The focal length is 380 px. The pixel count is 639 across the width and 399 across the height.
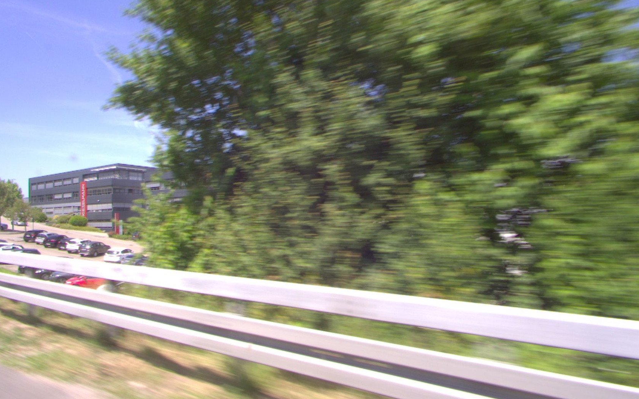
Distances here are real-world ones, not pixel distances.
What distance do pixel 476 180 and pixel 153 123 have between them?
26.9 ft

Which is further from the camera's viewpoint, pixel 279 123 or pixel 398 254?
pixel 279 123

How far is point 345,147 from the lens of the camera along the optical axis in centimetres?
597

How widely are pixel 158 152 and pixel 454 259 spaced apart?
32.2 feet

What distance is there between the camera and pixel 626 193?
5.33 meters

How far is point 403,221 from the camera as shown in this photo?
6.16m

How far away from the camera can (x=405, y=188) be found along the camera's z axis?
6.19m

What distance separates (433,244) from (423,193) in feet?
3.18

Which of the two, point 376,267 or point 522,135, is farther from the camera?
point 376,267

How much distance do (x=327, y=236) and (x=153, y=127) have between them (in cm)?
709

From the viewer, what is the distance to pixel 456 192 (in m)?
6.36

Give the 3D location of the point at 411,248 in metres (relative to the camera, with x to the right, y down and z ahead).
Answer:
(1.30, 0.68, 5.36)

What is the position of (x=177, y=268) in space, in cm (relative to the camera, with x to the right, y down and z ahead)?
(-338, 158, 874)

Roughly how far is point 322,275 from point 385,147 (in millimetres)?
2351

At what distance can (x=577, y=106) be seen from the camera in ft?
16.7

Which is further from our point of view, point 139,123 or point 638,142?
point 139,123

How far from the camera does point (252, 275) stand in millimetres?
6494

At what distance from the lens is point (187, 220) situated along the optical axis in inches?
331

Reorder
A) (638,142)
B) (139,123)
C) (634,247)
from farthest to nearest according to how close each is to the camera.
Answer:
(139,123), (638,142), (634,247)

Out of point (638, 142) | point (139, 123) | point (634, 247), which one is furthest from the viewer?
point (139, 123)

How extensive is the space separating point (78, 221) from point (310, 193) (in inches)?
3337

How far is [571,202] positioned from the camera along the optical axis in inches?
203

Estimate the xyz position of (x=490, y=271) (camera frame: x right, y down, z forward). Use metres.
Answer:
(2.43, 0.99, 5.42)
